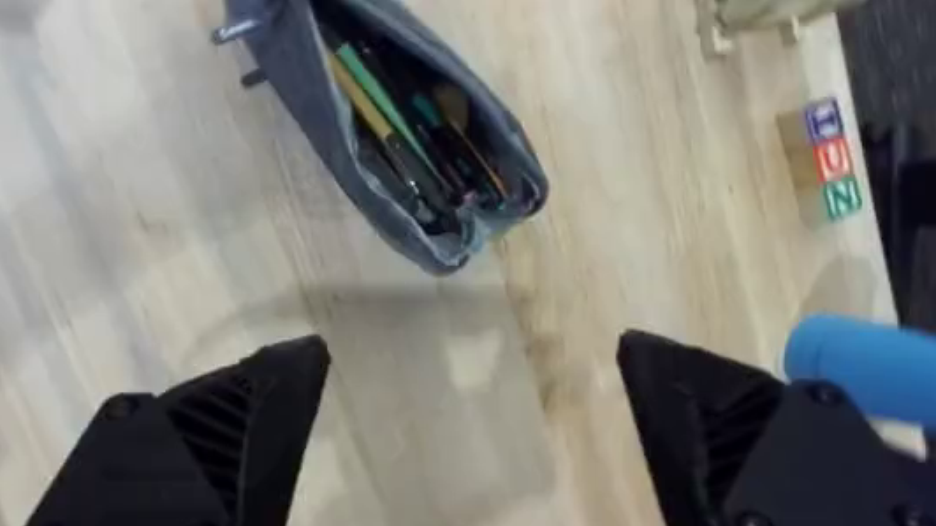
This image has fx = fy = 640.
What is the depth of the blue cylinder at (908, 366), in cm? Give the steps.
Physical span ≈ 6.4 cm
Opposite edges: (895, 420), (918, 330)
Apparent span = √((918 - 895)² + (420 - 330)²) = 93 px
Depth = focal length × physical span / apparent span = 640 × 6.4 / 93 = 44.0 cm
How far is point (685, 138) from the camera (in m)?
0.480
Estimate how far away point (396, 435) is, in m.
0.455
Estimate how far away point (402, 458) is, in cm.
45.8
